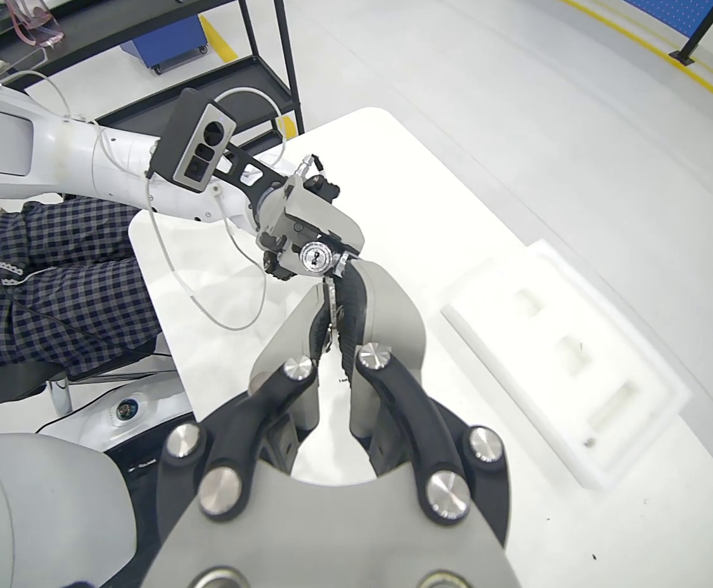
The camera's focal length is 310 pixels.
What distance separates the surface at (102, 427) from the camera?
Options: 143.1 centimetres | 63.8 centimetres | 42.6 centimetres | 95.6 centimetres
63.8 centimetres
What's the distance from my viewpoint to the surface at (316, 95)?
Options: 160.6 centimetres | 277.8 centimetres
160.6 centimetres
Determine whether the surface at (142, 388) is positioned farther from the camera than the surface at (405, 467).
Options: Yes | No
Yes
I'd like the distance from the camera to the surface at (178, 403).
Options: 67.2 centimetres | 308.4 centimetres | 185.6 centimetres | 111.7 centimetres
67.2 centimetres
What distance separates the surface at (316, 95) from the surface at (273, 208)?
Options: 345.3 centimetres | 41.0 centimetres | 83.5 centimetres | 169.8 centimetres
169.8 centimetres
